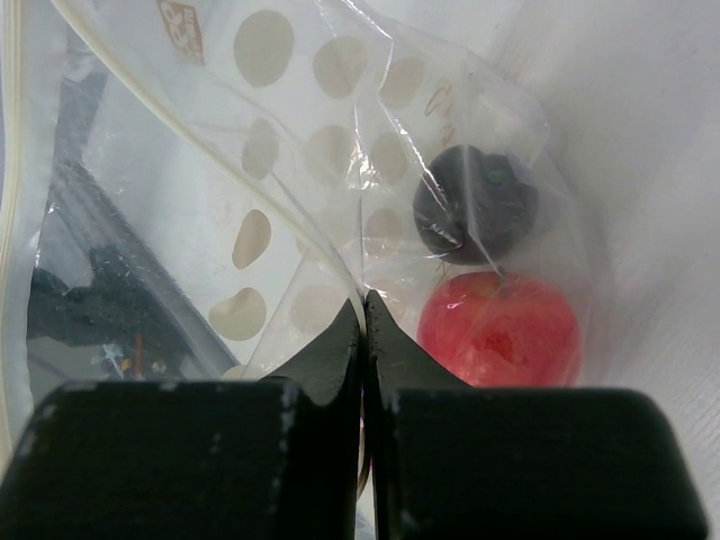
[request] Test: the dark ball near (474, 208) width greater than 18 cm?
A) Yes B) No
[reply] B
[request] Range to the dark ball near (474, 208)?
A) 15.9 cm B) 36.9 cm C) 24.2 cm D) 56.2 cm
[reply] B
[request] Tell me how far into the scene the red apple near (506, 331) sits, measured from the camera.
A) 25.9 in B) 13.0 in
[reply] B
